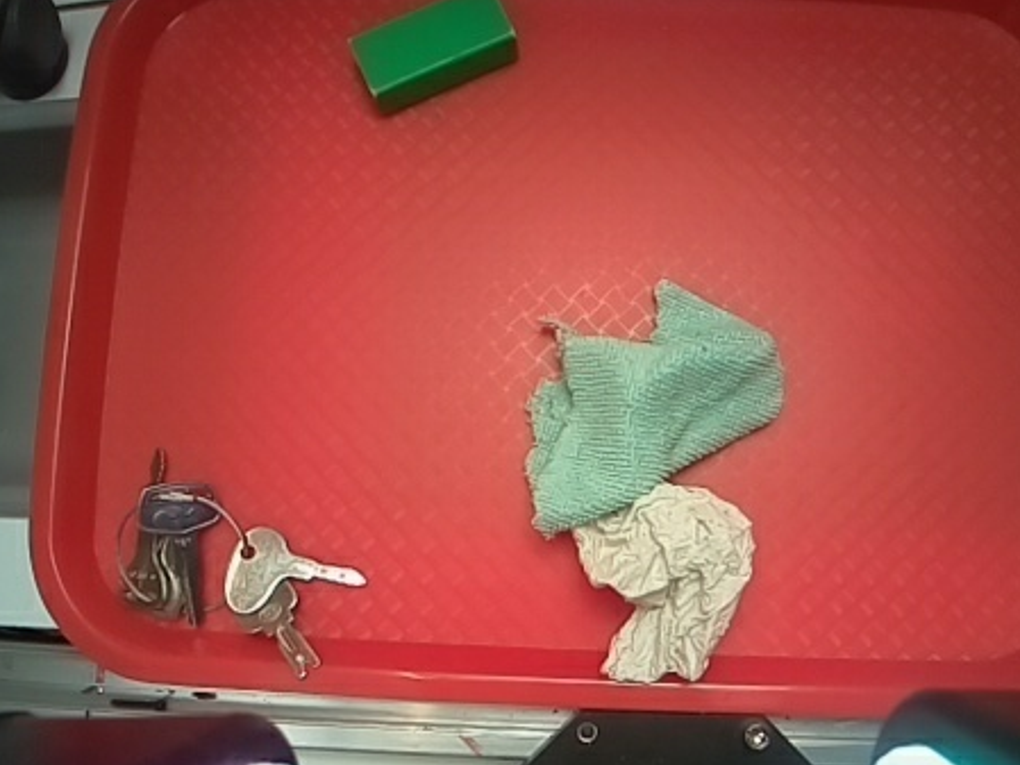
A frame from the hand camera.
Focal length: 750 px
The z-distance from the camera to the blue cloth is 28.4cm.
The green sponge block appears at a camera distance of 30.3cm.
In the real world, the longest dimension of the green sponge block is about 6.6cm.
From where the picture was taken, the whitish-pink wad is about 27.7cm away.
